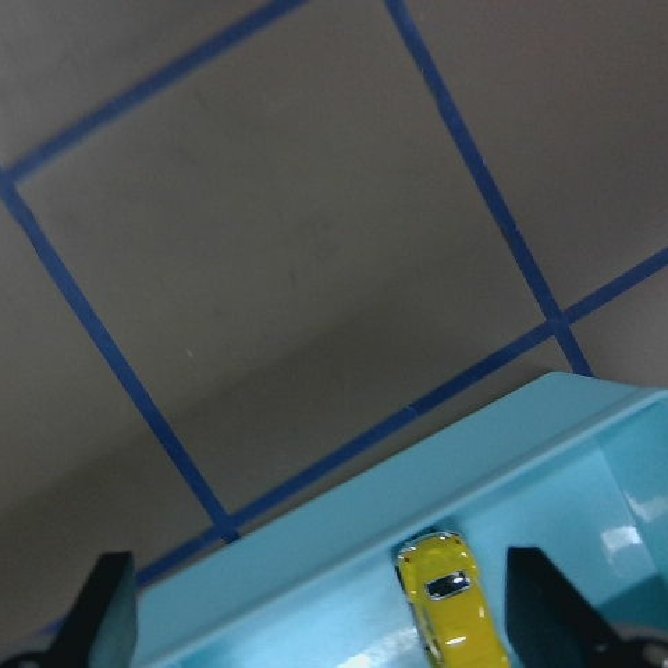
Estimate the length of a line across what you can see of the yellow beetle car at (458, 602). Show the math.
True size ≈ 4.2 cm
Endpoints: (415, 617), (483, 595)
Size in pixels = √((483 - 415)² + (617 - 595)²) = 71 px
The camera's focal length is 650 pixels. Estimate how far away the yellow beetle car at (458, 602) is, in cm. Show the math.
Distance = focal length × true size / size in pixels = 650 × 4.2 / 71 = 38.5 cm
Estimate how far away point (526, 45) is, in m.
0.369
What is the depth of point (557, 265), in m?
0.389
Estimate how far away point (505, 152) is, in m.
0.377
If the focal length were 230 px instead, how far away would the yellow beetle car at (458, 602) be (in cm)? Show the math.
Distance = focal length × true size / size in pixels = 230 × 4.2 / 71 = 13.6 cm
